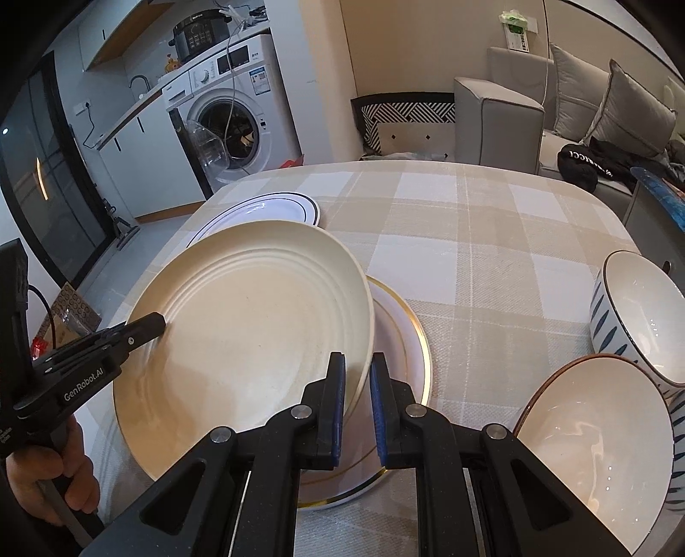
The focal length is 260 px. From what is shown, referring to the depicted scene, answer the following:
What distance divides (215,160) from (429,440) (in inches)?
44.66

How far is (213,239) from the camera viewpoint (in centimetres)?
19.5

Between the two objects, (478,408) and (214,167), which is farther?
(214,167)

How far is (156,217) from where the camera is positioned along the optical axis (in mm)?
1577

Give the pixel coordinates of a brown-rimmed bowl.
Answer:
(600,429)

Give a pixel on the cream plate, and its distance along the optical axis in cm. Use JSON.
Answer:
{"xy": [257, 334], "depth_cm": 16.7}

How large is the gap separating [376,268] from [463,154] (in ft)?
3.118

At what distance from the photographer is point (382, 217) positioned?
274mm

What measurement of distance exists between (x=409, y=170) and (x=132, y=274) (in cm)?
171.3

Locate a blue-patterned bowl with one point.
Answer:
(642,309)

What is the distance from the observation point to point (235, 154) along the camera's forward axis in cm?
95.7

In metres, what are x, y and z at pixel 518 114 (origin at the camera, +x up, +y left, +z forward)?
(0.455, -0.410, 0.439)

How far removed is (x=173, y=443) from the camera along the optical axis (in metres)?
0.123

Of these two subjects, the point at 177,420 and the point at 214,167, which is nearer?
the point at 177,420

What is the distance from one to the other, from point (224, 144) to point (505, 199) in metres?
0.962

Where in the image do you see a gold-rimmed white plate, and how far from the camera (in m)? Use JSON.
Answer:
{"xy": [405, 343], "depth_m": 0.167}

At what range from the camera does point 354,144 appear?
45.98 inches

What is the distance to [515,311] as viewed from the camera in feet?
0.574

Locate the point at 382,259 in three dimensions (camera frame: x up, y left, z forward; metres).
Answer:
(0.033, -0.025, 0.231)

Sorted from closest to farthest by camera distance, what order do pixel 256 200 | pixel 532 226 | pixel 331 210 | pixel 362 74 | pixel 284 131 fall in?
1. pixel 532 226
2. pixel 331 210
3. pixel 256 200
4. pixel 284 131
5. pixel 362 74

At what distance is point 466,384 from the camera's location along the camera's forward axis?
14.9cm
